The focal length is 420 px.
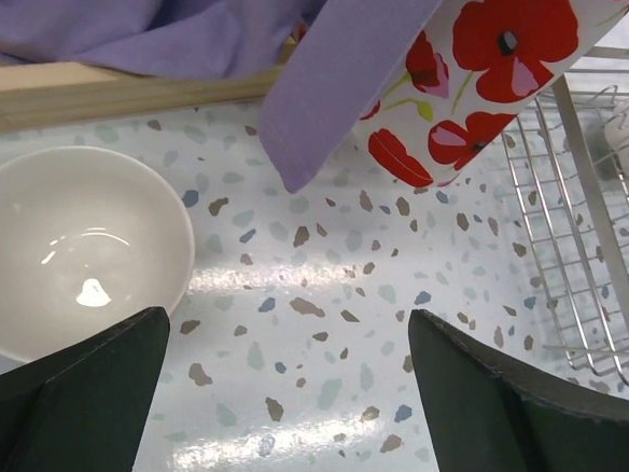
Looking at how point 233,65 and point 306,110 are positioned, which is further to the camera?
point 233,65

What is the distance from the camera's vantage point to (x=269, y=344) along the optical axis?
1.062 ft

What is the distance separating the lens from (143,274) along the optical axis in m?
0.264

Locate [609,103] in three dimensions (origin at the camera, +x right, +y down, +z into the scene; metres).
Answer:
(0.380, -0.170, 0.544)

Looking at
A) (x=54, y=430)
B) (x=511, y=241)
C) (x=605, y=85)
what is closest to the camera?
(x=54, y=430)

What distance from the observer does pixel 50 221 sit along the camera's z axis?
0.799ft

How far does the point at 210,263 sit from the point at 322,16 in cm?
20.3

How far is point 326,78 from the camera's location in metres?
0.183

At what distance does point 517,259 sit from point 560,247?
7.2 centimetres

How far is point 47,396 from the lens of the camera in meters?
0.077

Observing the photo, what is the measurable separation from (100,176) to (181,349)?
13.3 cm

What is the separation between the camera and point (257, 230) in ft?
1.125

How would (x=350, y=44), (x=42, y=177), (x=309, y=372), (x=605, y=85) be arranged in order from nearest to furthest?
1. (x=350, y=44)
2. (x=42, y=177)
3. (x=309, y=372)
4. (x=605, y=85)

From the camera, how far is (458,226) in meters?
0.423

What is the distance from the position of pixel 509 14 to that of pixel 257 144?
0.217 metres

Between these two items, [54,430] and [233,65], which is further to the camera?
[233,65]

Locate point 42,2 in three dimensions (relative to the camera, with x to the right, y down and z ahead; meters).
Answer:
(-0.175, -0.150, 0.269)

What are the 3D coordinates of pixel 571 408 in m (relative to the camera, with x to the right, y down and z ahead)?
(0.038, 0.026, 0.061)

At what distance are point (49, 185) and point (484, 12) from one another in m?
0.246

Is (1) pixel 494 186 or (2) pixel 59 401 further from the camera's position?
(1) pixel 494 186

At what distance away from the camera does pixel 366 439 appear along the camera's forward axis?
1.097ft

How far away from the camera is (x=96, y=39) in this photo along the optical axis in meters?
0.275

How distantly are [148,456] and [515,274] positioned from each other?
37.6cm
